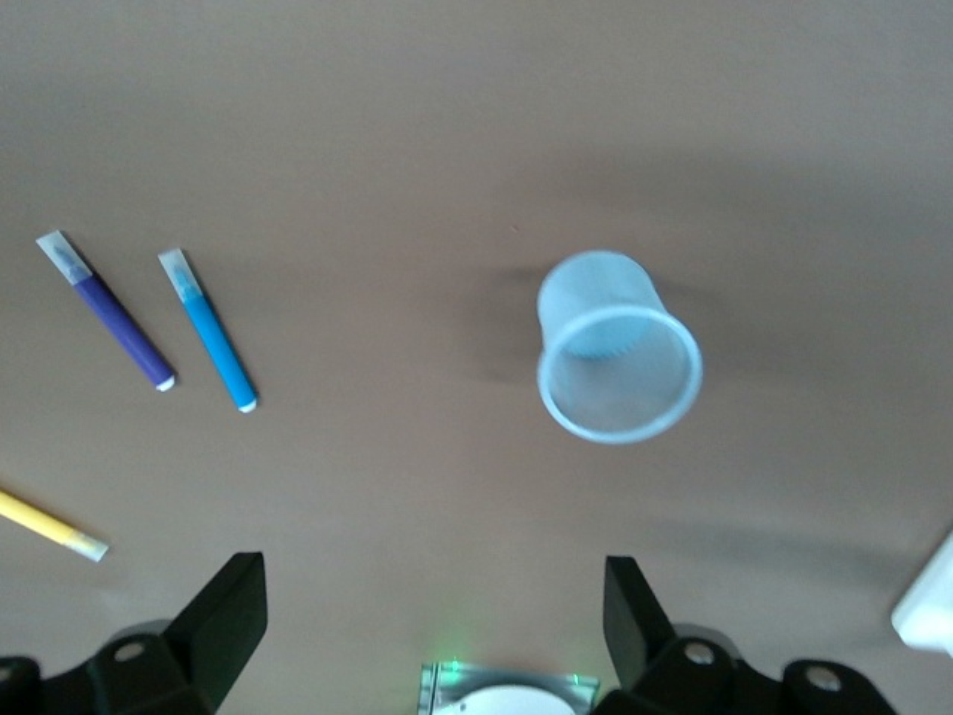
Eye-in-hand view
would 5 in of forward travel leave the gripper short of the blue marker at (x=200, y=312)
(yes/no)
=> Yes
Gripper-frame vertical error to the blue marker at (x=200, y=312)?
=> 2.5 in up
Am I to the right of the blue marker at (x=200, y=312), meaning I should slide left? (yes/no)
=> Yes
